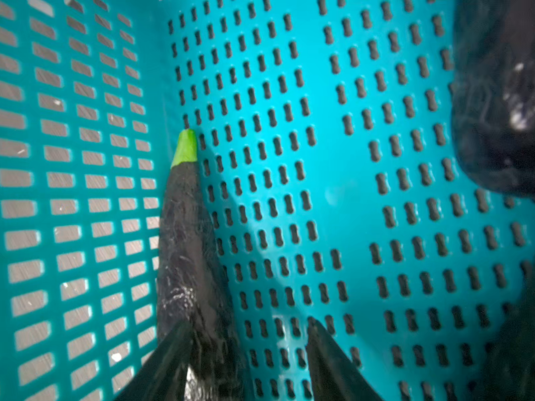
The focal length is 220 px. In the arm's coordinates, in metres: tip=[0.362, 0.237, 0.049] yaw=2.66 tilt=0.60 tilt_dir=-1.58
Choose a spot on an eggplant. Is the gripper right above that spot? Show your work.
Eggplant: pixel (519, 40)
Going straight down, the gripper lands at: (270, 304)
Gap right in the picture ≈ 0.083 m
Gap up in the picture ≈ 0.092 m
Picture right, in the arm's axes = (cos(yaw), sin(yaw)) = (cos(2.66), sin(2.66)) = (-0.886, 0.463)
Picture up, in the arm's axes = (-sin(yaw), cos(yaw)) = (-0.463, -0.886)
Move = gap right × picture right + gap up × picture up = 0.083 × (-0.886, 0.463) + 0.092 × (-0.463, -0.886) = (-0.116, -0.043) m
Target = tip + move = (0.362, 0.237) + (-0.116, -0.043) = (0.246, 0.194) m
Length of the move = √((-0.116)² + (-0.043)²) = 0.124 m
Lined up (within 0.02 m)? 0.124 ≥ 0.02, so no
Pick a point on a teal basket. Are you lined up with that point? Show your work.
Teal basket: pixel (361, 236)
Going straight down, the gripper lands at: (270, 304)
Gap right in the picture ≈ 0.046 m
Gap up in the picture ≈ 0.037 m
Picture right, in the arm's axes = (cos(yaw), sin(yaw)) = (cos(2.66), sin(2.66)) = (-0.886, 0.463)
Picture up, in the arm's axes = (-sin(yaw), cos(yaw)) = (-0.463, -0.886)
Move = gap right × picture right + gap up × picture up = 0.046 × (-0.886, 0.463) + 0.037 × (-0.463, -0.886) = (-0.058, -0.011) m
Target = tip + move = (0.362, 0.237) + (-0.058, -0.011) = (0.304, 0.226) m
Length of the move = √((-0.058)² + (-0.011)²) = 0.059 m
Lined up (within 0.02 m)? 0.059 ≥ 0.02, so no
